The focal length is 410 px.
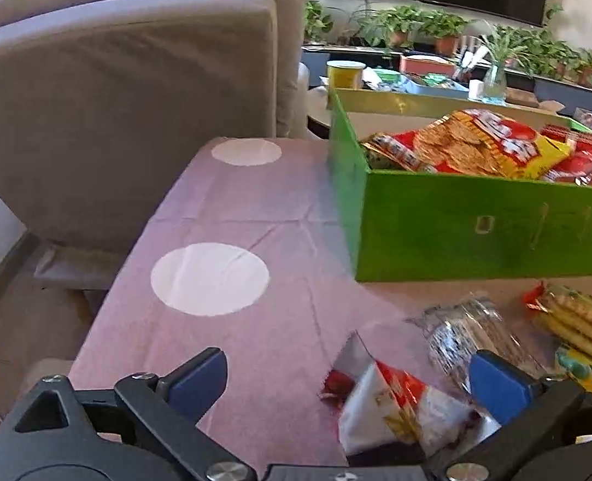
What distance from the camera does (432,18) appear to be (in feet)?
6.813

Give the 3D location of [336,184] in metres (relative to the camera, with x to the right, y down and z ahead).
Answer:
(0.031, -0.044, 0.320)

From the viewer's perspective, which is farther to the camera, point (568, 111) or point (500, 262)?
point (568, 111)

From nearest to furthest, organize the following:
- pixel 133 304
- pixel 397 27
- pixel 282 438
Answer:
1. pixel 282 438
2. pixel 133 304
3. pixel 397 27

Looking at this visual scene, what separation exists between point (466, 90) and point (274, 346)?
3.299ft

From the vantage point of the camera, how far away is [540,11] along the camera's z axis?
205.8cm

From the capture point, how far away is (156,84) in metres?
0.454

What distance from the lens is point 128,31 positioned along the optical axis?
1.273 ft

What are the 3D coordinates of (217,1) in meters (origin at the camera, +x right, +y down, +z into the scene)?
(-0.093, -0.261, 0.391)

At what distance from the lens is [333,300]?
0.221m

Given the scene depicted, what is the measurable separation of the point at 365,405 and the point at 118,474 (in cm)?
7.9

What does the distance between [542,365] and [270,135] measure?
1.522ft

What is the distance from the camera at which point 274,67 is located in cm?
46.6

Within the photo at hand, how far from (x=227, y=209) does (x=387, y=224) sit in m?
0.137

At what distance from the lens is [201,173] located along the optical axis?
14.24 inches

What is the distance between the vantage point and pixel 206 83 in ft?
1.512

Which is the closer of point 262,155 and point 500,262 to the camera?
point 500,262
